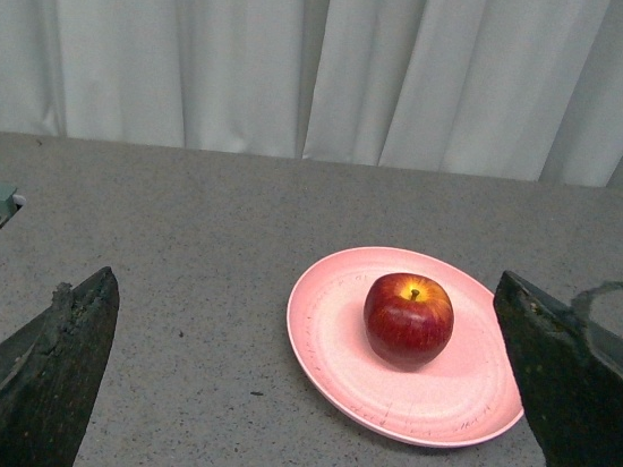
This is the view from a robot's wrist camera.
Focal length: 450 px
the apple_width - 7.6 centimetres
